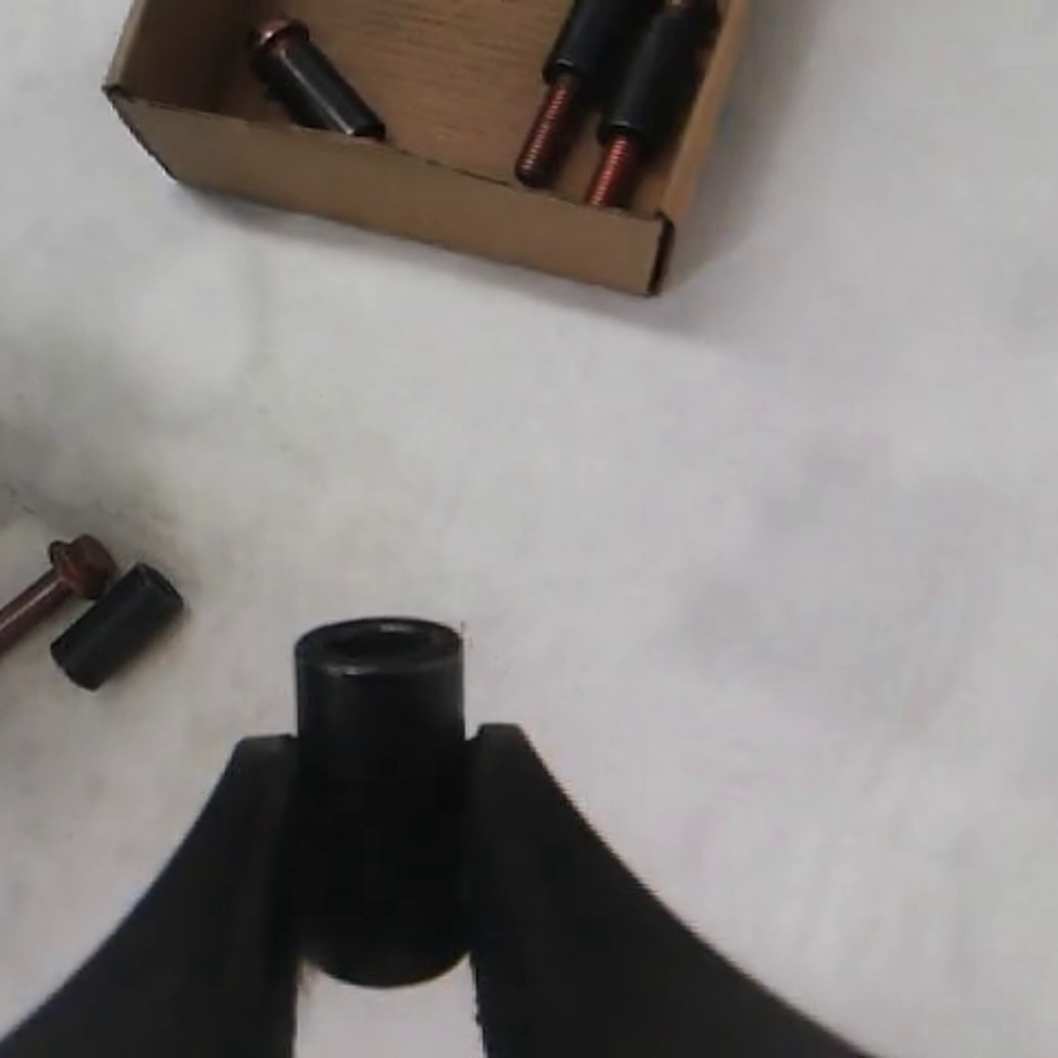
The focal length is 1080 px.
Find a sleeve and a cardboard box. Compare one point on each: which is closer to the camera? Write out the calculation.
Sleeve: pixel (378, 684), depth: about 10.3 cm
Cardboard box: pixel (386, 190), depth: about 29.2 cm
Compare the depths: 10.3 < 29.2
Closer: sleeve
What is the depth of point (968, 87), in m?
0.299
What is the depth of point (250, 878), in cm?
8.6
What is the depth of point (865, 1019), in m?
0.263
